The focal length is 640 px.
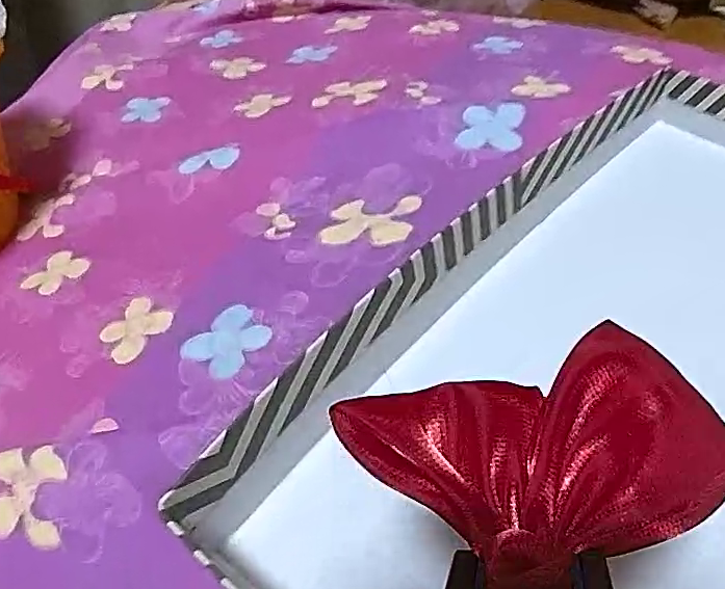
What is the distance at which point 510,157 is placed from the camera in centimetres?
33.2

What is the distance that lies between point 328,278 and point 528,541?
19.0cm

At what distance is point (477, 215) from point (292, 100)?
236 millimetres

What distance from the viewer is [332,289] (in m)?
0.28

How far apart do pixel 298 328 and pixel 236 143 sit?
6.84 inches

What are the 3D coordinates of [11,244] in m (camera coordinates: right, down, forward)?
(-0.226, -0.040, 0.365)

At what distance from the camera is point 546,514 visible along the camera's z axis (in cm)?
10.5

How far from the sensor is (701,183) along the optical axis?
0.937 ft

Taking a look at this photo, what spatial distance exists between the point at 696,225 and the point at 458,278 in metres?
0.12

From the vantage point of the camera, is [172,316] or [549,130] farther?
[549,130]

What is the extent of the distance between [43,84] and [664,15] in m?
0.60

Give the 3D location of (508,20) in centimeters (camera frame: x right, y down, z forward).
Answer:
(11.0, -24.1, 51.0)

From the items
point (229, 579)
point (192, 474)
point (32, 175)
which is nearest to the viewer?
point (229, 579)

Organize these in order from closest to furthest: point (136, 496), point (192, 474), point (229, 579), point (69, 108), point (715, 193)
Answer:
point (229, 579)
point (192, 474)
point (136, 496)
point (715, 193)
point (69, 108)

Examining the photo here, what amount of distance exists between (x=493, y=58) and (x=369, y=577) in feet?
1.25

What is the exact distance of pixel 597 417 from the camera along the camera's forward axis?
0.11 metres

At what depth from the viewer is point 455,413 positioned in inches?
4.64

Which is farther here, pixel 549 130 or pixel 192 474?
pixel 549 130

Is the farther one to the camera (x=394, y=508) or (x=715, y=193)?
(x=715, y=193)

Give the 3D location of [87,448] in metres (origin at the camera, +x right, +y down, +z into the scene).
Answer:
(-0.107, 0.052, 0.223)

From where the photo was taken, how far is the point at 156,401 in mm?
246

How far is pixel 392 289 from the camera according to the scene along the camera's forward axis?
21.4 centimetres

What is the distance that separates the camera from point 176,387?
0.819 ft
